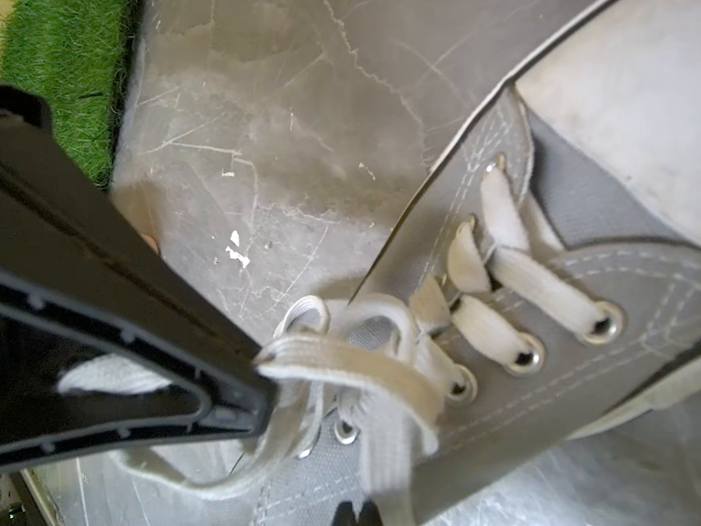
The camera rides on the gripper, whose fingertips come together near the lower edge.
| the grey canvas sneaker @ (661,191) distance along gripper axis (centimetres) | 1.8 |
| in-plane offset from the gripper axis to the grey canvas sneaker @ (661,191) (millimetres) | 62 to the right, 71 up |
